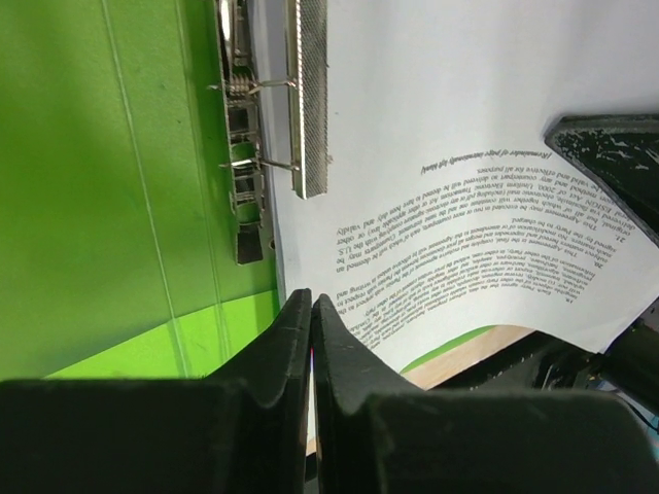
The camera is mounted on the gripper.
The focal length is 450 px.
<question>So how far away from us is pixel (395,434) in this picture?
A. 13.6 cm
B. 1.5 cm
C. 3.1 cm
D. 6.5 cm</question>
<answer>C. 3.1 cm</answer>
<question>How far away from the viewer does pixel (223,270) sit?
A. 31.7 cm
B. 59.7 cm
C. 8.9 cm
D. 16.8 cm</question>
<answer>D. 16.8 cm</answer>
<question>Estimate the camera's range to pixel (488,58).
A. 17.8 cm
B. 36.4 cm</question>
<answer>A. 17.8 cm</answer>
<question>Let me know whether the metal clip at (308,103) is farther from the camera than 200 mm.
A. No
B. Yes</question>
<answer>A. No</answer>
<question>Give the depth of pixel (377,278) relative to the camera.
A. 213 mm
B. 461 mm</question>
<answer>A. 213 mm</answer>
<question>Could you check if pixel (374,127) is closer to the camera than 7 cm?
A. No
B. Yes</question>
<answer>A. No</answer>
